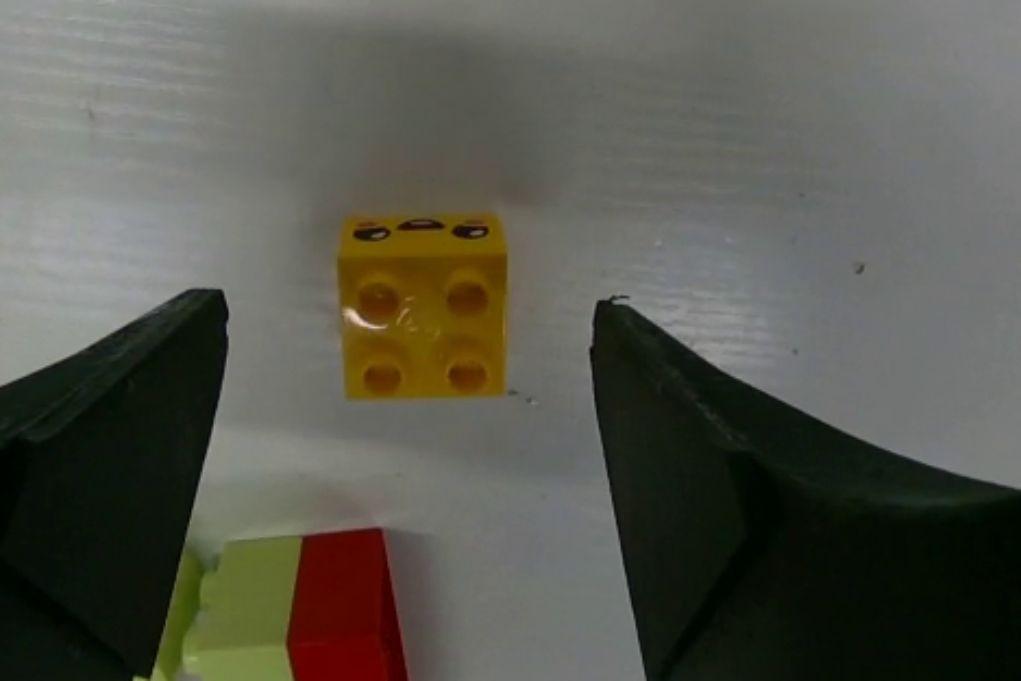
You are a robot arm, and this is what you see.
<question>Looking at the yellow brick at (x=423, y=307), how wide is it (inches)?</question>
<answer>Just about 1.2 inches.</answer>
